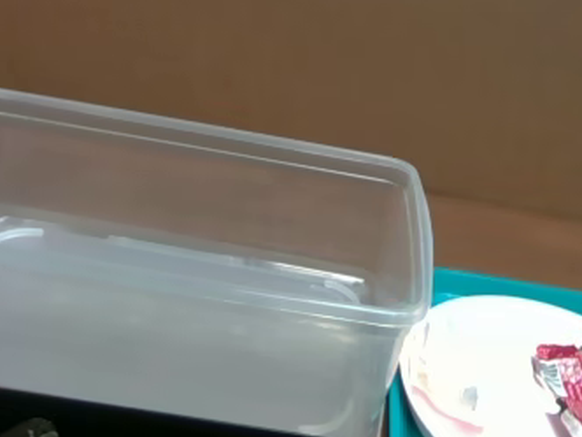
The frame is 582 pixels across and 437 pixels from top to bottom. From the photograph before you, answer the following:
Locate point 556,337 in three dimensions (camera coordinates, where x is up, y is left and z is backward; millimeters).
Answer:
(-83, -186, -381)

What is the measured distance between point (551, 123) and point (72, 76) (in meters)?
0.50

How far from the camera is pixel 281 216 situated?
41.9 cm

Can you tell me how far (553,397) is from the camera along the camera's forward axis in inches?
13.17

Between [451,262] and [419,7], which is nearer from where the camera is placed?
[451,262]

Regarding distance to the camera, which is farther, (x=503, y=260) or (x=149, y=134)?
(x=503, y=260)

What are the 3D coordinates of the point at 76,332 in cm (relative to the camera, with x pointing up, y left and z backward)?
(-5.4, 10.0, -27.3)

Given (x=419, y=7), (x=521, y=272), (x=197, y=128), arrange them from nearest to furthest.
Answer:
(x=197, y=128)
(x=521, y=272)
(x=419, y=7)

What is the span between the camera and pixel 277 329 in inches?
9.86

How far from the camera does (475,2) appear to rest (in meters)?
0.53

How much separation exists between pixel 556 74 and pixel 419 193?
0.963 ft

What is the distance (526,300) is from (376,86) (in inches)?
10.86

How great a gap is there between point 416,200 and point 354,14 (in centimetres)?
28.0

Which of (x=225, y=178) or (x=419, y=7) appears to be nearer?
(x=225, y=178)

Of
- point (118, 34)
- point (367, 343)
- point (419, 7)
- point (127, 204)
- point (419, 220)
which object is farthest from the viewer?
point (118, 34)

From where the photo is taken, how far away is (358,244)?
0.42 m

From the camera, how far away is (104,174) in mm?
426

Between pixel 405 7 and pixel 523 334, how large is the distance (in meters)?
0.32

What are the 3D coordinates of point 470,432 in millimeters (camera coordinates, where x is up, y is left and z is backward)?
(-120, -101, -306)

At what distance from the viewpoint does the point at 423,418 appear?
0.29 meters

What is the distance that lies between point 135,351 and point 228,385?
0.152ft

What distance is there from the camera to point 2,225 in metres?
0.44

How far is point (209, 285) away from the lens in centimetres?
24.0
